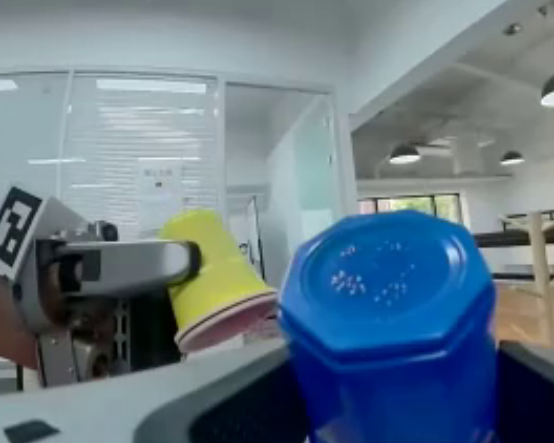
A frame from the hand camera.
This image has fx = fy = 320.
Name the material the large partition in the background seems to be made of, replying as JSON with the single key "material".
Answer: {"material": "glass"}
Depth to the spot at 129,255, please.
Answer: 0.20 m
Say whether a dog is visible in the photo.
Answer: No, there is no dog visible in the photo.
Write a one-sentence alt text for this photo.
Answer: A robotic gripper holds a tilted yellow cup near an upside-down-looking blue container in a bright office with glass partitions.
Say the depth of the yellow cup near 217,271.
Answer: 0.21 m
The spot at 215,120 is less than 6 m from camera, true? Return a boolean.
Answer: True
The spot at 162,34 is how far from the camera?
Answer: 2.51 m
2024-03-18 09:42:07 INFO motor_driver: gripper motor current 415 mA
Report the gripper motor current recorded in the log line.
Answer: The recorded gripper motor current is 415 mA.
